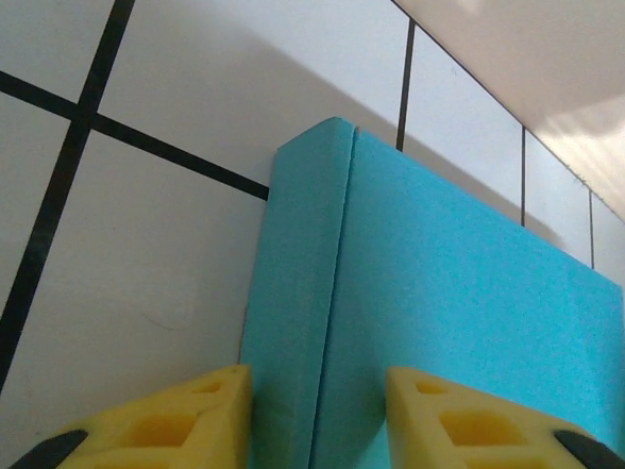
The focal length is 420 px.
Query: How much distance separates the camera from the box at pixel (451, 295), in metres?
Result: 0.116 metres
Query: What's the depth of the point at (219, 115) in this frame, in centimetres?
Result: 11.0 centimetres
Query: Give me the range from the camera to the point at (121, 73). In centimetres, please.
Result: 9.5 centimetres
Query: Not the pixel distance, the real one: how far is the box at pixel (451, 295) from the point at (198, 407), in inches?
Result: 2.9 inches
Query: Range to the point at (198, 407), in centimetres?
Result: 7.1 centimetres
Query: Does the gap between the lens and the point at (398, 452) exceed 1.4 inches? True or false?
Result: True
